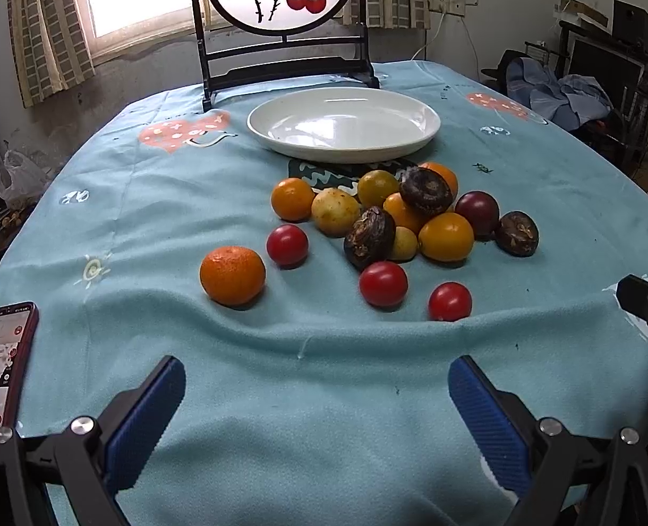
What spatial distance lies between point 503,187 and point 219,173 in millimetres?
324

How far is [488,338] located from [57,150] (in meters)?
1.62

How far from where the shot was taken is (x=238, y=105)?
523 mm

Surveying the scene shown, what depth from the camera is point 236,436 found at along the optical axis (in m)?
0.14

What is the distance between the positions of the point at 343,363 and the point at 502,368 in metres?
0.10

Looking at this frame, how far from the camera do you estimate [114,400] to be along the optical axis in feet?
0.24

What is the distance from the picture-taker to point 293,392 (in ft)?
0.55

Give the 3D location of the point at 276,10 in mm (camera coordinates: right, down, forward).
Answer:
(-93, -514, 514)

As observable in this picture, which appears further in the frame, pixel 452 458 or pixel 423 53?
pixel 423 53

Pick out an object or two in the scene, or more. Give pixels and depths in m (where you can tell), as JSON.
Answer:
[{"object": "white plate", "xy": [257, 127]}, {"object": "mandarin", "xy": [231, 275], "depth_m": 0.202}]

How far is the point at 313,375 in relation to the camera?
0.18 m

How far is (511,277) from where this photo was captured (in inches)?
8.89

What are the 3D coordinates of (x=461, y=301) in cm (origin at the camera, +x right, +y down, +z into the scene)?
(8.6, 2.4, 18.9)

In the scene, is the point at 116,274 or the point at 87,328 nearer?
the point at 87,328

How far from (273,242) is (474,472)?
19.6cm

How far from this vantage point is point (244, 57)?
1.05 m

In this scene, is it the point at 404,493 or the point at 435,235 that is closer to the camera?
the point at 404,493

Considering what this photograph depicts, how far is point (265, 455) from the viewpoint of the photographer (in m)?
0.13
